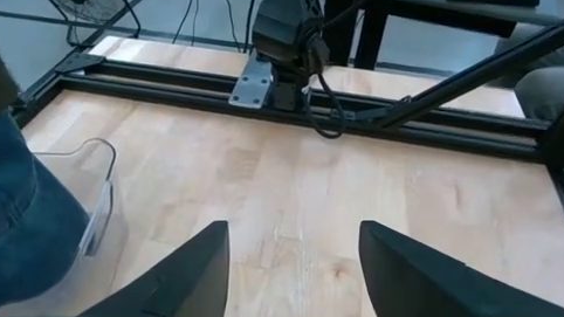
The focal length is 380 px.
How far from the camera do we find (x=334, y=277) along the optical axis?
387 mm

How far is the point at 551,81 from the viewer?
1.004 m

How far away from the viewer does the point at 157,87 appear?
58.3cm

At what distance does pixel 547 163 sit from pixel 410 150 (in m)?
0.178

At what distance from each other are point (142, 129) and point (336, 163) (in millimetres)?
276

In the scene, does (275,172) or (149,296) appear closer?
(149,296)

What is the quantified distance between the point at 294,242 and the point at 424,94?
25.7 cm

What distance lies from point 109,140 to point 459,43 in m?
2.527

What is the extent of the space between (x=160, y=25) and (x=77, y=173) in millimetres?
2403

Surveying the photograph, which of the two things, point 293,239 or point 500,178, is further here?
point 500,178

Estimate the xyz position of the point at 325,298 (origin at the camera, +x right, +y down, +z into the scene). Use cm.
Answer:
(4.2, 13.7, 36.9)

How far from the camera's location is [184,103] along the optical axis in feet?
1.856

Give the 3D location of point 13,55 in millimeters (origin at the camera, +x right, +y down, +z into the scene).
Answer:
(-1663, -639, 2223)

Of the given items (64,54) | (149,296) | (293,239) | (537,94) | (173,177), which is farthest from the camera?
(64,54)

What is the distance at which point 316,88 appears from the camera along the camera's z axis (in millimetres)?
613

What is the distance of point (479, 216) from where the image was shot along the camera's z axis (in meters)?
0.456

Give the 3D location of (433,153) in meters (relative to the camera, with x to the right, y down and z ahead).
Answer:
(0.205, -0.006, 0.531)

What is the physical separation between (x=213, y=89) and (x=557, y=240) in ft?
1.592

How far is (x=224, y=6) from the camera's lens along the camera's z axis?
286.0 centimetres

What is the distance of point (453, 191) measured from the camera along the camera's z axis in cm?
48.3

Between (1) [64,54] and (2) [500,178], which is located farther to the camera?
(1) [64,54]

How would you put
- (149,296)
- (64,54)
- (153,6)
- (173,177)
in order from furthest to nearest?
(153,6)
(64,54)
(173,177)
(149,296)

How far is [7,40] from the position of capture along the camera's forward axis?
2350 mm
